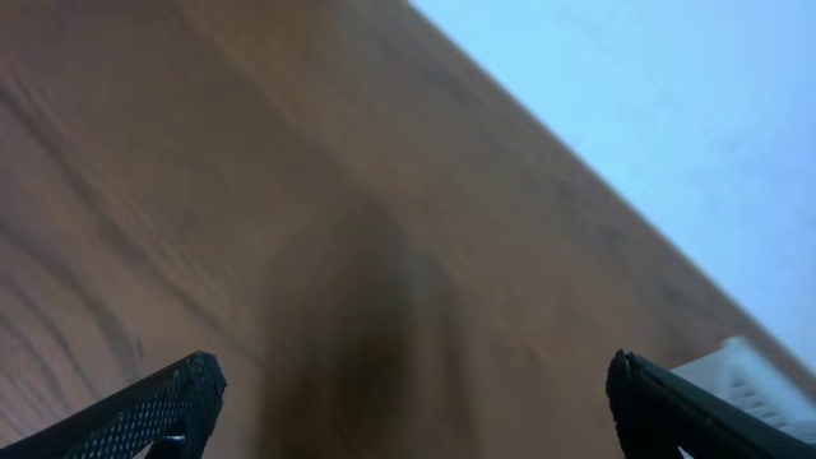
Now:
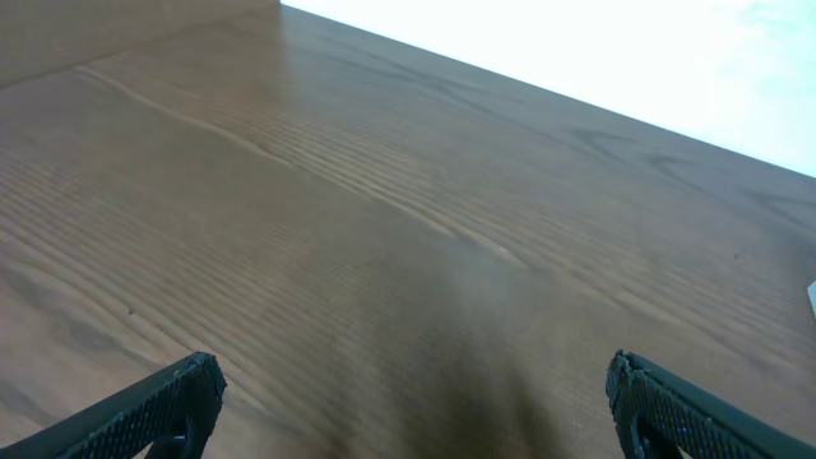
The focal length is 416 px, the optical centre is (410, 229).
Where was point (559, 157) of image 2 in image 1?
[533, 204]
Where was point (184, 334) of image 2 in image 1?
[199, 267]
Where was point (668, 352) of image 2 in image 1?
[541, 391]
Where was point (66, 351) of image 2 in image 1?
[108, 252]
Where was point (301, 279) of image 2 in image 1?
[296, 249]
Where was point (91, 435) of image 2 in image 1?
on the gripper
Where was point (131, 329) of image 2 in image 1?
[159, 249]
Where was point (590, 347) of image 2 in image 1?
[488, 370]
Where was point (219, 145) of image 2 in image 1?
[259, 98]
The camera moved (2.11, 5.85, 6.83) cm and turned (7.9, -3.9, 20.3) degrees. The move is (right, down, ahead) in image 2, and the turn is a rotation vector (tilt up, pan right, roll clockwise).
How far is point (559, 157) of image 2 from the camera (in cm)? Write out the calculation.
Same point in image 1: (533, 204)
Lens distortion: small
Without the rotation = (533, 204) rotated by (-7.9, 3.9, -20.3) degrees = (556, 213)
Parallax in y = 213 - 157 = 56 px
Pixels from centre = 213 - 229 = -16 px
Depth = (focal length × move down - pixels from centre × move ahead) / parallax = (416 × 5.85 - (-16) × 6.83) / 56 = (2433.6 - (-109.28)) / 56 = 2542.88 / 56 = 45.4 cm
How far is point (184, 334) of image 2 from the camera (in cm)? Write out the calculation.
Same point in image 1: (199, 267)
Lens distortion: small
Without the rotation = (199, 267) rotated by (-7.9, 3.9, -20.3) degrees = (263, 390)
Parallax in x = 263 - 184 = 79 px
Pixels from centre = 263 - 410 = -147 px
Depth = (focal length × move right - pixels from centre × move ahead) / parallax = (416 × 2.11 - (-147) × 6.83) / 79 = (877.76 - (-1004.01)) / 79 = 1881.77 / 79 = 23.8 cm
